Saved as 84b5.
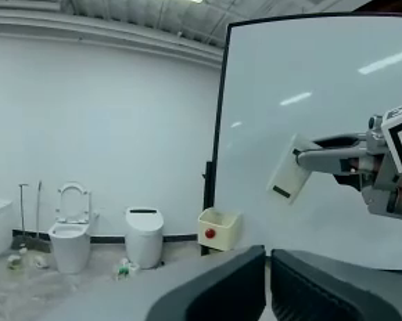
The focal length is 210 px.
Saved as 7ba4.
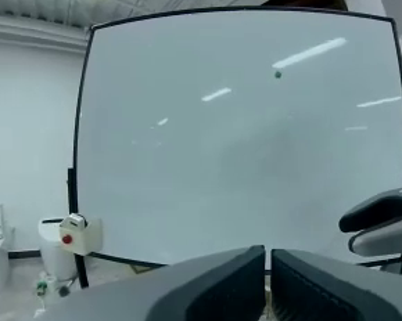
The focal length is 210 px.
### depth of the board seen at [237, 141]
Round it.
That's 62 centimeters.

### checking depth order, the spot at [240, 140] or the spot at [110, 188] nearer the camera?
Should be the spot at [240, 140].

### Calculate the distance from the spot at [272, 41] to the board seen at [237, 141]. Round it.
Roughly 35 centimeters.

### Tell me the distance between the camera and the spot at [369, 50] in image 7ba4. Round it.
Close to 49 centimeters.

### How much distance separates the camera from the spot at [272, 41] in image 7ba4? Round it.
Roughly 59 centimeters from the viewpoint.

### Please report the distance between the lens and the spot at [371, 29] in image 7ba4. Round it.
Roughly 49 centimeters from the viewpoint.

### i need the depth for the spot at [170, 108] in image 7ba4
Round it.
Around 68 centimeters.

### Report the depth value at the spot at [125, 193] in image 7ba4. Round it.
Roughly 73 centimeters.

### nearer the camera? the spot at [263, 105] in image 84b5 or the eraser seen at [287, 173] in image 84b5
Looks like the eraser seen at [287, 173] in image 84b5.

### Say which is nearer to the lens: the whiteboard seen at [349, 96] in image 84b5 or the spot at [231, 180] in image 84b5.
Going with the whiteboard seen at [349, 96] in image 84b5.

